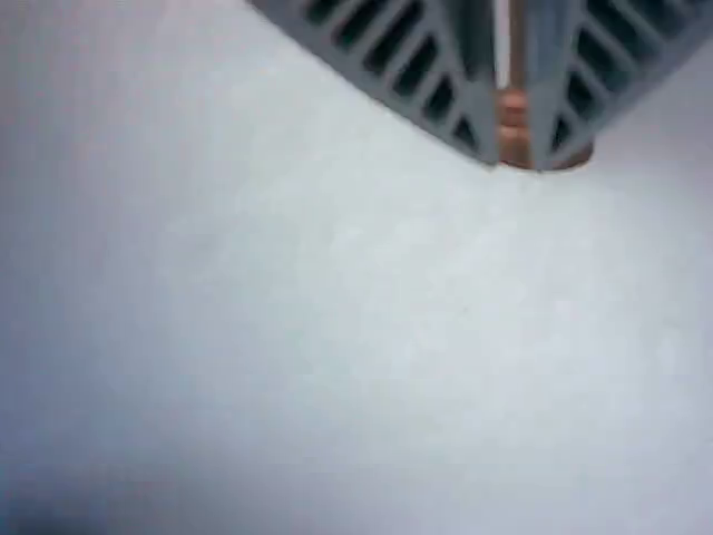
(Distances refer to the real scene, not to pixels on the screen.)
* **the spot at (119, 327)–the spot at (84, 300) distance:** 0.016m
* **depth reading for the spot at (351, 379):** 0.175m
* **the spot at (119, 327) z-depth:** 0.177m
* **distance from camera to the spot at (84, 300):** 0.179m
